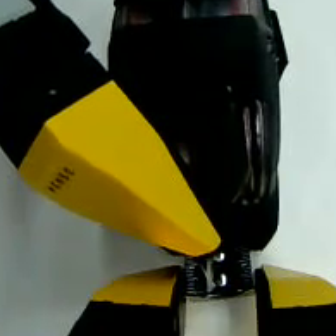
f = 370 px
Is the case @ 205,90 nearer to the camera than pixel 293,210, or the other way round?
Looks like the case @ 205,90.

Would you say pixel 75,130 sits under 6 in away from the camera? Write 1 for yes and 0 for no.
1

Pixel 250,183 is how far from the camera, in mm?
Looks like 94 mm.

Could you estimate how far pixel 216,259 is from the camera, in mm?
Its depth is about 117 mm.

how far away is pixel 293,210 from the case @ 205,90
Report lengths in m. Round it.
That's roughly 0.07 m.

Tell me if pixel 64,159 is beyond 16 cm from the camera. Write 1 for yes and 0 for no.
0

